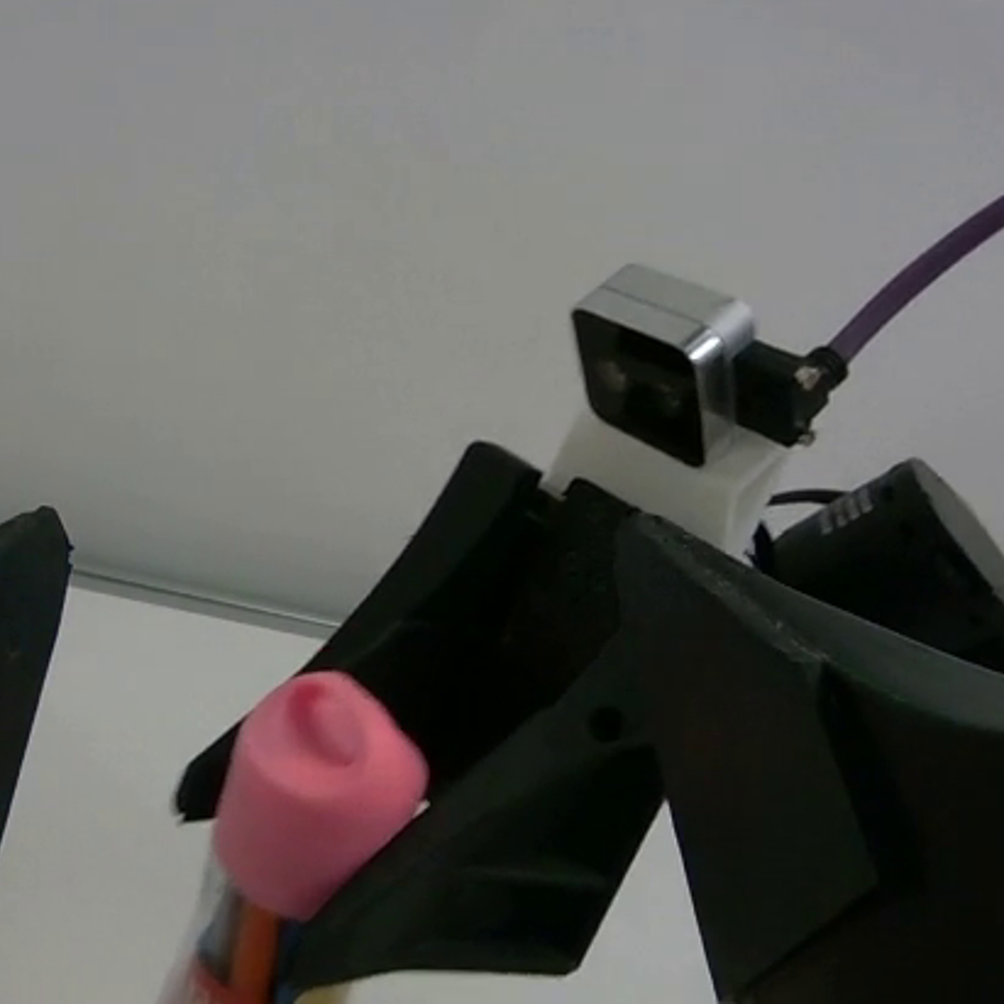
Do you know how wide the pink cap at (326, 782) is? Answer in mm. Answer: 44
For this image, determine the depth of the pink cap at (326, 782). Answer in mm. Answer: 185
